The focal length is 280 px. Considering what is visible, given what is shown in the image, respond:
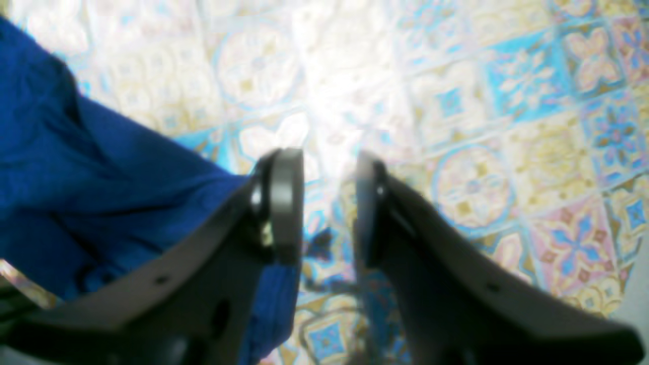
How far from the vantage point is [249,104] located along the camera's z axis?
270mm

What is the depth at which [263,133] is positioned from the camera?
270 mm

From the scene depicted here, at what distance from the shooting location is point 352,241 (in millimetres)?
271

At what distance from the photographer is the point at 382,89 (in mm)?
284

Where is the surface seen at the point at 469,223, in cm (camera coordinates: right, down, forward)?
(14.8, 4.2, 28.4)

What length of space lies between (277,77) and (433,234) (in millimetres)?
245

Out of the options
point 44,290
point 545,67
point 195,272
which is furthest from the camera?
point 545,67

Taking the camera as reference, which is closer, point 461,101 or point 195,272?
point 195,272

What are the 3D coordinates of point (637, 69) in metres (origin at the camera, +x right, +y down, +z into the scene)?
(0.370, -0.134, 0.320)

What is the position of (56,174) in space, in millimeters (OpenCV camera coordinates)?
(-232, -8, 237)

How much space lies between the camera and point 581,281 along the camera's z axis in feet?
0.961

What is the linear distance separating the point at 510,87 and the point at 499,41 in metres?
0.053

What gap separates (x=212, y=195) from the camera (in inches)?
9.87

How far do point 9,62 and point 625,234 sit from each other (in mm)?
640

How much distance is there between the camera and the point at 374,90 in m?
0.283

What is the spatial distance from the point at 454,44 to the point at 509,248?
223 mm

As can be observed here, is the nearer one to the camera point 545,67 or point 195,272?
point 195,272

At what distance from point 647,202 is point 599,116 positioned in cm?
11.3

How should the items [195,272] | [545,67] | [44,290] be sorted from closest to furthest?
[195,272]
[44,290]
[545,67]

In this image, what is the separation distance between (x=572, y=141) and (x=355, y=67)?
253mm

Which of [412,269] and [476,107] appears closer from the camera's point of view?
[412,269]

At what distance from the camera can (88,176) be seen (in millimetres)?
241

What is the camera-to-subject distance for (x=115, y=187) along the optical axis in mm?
241
